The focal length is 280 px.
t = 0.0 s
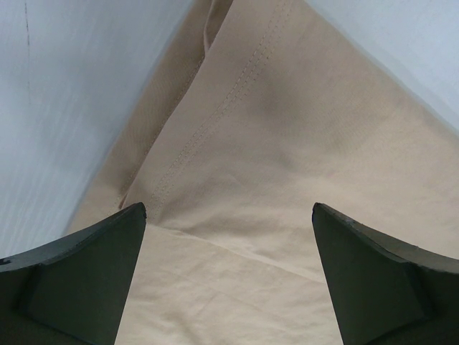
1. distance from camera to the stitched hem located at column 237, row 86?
14.4 centimetres.
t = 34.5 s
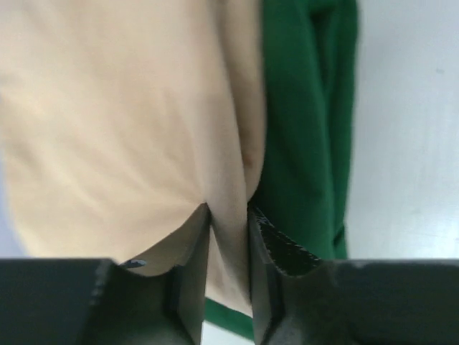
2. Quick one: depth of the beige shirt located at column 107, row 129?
I'd estimate 17.5 centimetres.
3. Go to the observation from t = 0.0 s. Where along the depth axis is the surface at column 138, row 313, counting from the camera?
Its depth is about 21.9 centimetres.
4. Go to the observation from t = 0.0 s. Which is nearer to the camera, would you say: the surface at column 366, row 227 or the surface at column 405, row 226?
The surface at column 366, row 227, I think.
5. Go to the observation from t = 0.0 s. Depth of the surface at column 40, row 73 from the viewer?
Approximately 13.1 centimetres.
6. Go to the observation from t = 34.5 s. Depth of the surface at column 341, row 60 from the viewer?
Its depth is about 12.2 centimetres.
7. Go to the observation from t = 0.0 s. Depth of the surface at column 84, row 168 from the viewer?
It's roughly 15.8 centimetres from the lens.
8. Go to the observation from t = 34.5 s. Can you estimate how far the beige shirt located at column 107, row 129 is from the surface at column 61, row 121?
~4.3 centimetres
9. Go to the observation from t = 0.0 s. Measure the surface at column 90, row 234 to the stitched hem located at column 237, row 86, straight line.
I'd say 9.9 centimetres.
